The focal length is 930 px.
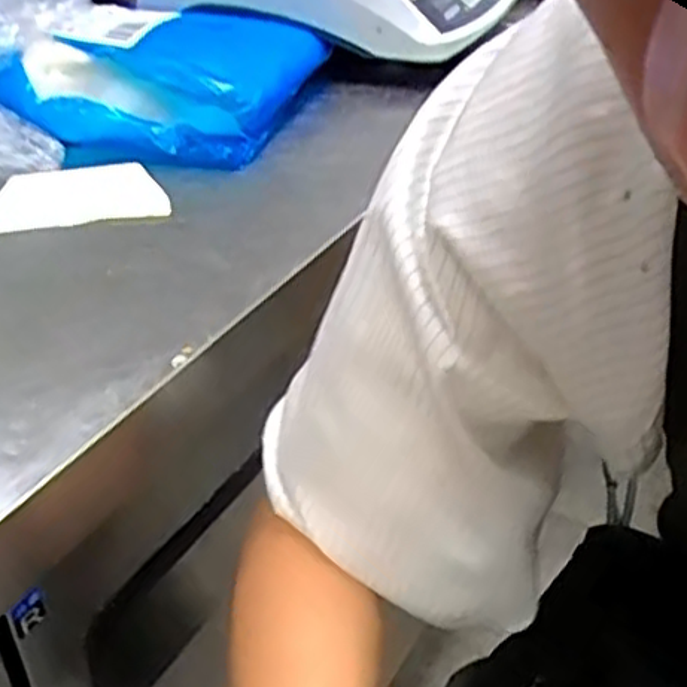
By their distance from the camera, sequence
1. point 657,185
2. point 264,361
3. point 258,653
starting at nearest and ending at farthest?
point 657,185, point 258,653, point 264,361

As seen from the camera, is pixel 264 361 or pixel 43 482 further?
pixel 264 361

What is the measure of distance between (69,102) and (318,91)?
187 millimetres

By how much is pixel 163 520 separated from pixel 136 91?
325 mm

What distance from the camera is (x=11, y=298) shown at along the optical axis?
1.660 feet

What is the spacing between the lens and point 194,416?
479 millimetres

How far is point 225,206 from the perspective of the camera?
0.604m

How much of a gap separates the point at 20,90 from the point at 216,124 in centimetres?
14.0

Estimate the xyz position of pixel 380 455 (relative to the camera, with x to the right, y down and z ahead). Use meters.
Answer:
(0.015, 0.046, 0.377)

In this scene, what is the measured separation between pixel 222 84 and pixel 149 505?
326mm

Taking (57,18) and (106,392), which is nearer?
(106,392)

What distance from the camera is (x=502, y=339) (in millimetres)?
345

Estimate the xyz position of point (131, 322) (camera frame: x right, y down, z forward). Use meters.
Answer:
(-0.112, -0.011, 0.486)

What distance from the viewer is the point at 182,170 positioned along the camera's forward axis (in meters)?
0.631

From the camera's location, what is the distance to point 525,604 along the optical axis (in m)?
0.408

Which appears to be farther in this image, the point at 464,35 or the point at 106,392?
the point at 464,35

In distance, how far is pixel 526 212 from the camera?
0.307m

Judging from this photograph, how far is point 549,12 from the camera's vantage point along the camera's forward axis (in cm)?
31.7

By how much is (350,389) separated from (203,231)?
0.793 ft

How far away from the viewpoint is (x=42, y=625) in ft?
1.439

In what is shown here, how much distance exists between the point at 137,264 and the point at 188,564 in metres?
0.181

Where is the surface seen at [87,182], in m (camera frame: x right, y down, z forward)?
(-0.172, -0.108, 0.618)

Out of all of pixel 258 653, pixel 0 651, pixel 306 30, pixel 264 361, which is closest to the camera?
pixel 258 653
